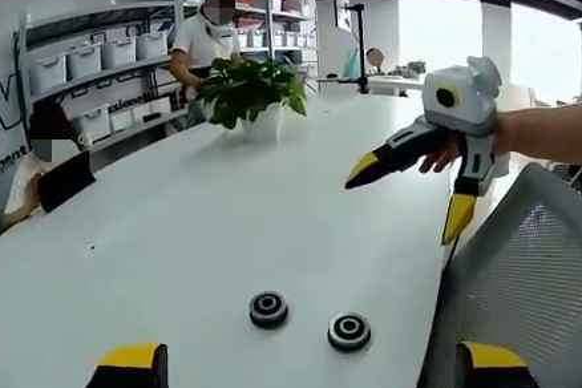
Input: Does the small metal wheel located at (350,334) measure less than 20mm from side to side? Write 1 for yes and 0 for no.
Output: 0
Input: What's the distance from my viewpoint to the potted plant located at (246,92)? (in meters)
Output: 0.777m or so.
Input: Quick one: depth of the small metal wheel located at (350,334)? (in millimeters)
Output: I'd estimate 263mm.
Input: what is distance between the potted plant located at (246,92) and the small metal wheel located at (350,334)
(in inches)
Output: About 30.2in apart.
